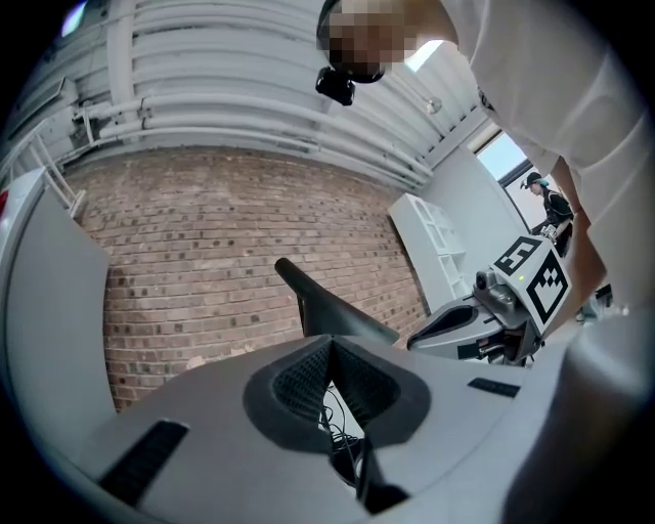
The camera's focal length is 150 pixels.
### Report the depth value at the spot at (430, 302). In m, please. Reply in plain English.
Somewhere near 1.204 m.

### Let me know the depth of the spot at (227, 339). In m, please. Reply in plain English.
The camera is 0.592 m from the spot at (227, 339).

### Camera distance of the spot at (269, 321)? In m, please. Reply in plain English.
That's 0.711 m.

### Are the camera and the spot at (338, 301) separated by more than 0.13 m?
Yes

